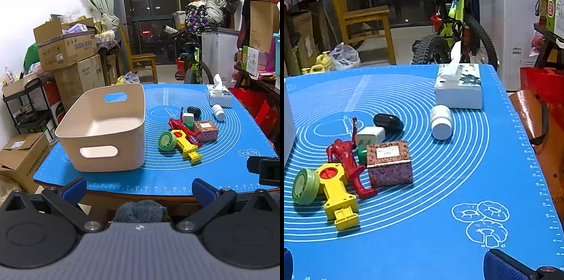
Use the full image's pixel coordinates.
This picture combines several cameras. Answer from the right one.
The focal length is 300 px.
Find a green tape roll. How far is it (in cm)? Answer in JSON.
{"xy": [305, 186], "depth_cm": 37.7}
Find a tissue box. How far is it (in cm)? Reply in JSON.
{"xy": [459, 85], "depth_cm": 53.5}
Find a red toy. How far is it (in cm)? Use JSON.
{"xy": [349, 159], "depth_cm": 42.3}
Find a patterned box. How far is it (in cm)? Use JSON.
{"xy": [389, 163], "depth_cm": 39.4}
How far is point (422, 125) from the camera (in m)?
0.53
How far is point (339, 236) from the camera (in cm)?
35.5
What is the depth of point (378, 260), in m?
0.32
